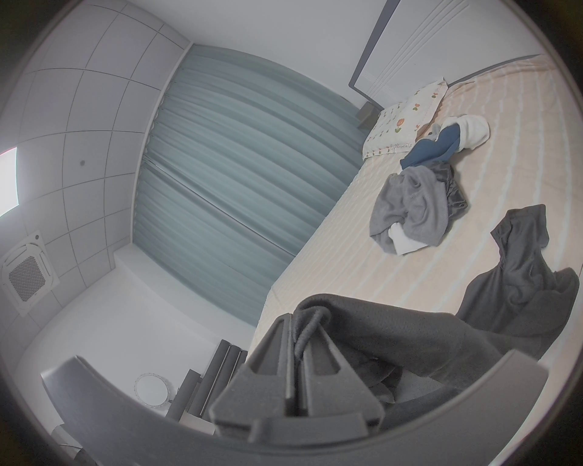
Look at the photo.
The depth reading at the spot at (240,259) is six feet.
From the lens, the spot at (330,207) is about five feet away.
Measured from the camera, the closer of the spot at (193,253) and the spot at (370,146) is the spot at (370,146).
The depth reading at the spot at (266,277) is seven feet.
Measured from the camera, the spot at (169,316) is seven feet away.
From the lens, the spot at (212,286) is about seven feet away.
